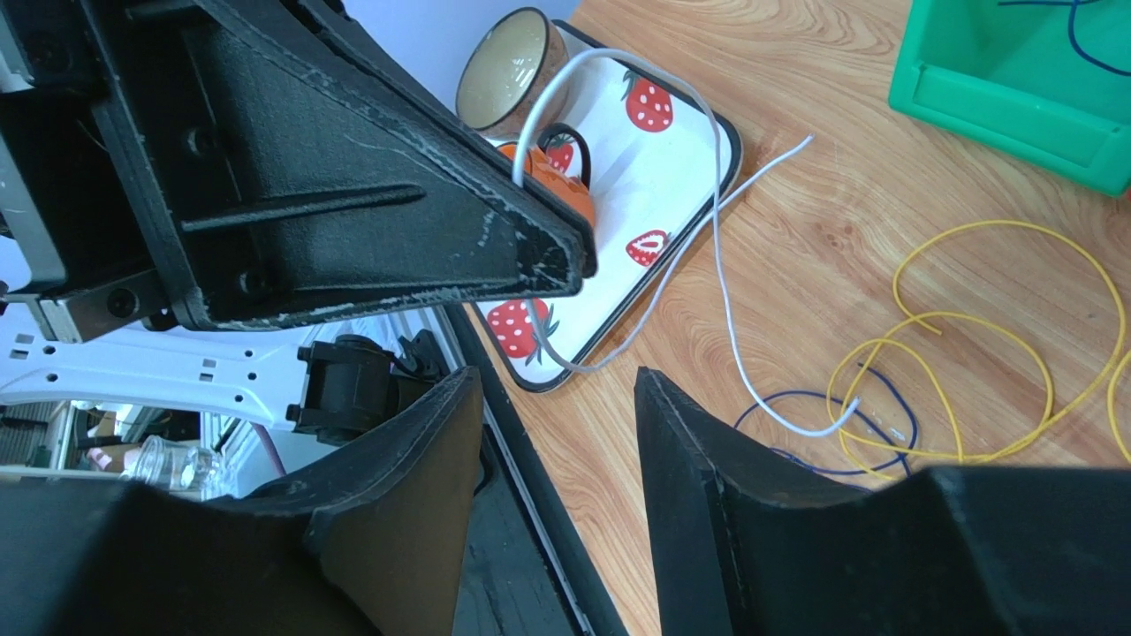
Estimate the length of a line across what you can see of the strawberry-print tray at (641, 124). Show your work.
Physical size ≈ 27.4 cm
Edges: (536, 392), (666, 85)
Apparent size = sqrt((666 - 536)^2 + (392 - 85)^2) = 333 px
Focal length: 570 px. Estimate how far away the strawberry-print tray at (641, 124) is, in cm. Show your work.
Distance = focal length * physical size / apparent size = 570 * 27.4 / 333 = 46.9 cm
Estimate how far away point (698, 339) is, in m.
0.40
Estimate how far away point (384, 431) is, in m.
0.10
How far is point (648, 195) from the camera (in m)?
0.46
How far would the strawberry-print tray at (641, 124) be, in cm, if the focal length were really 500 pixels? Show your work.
Distance = focal length * physical size / apparent size = 500 * 27.4 / 333 = 41.1 cm
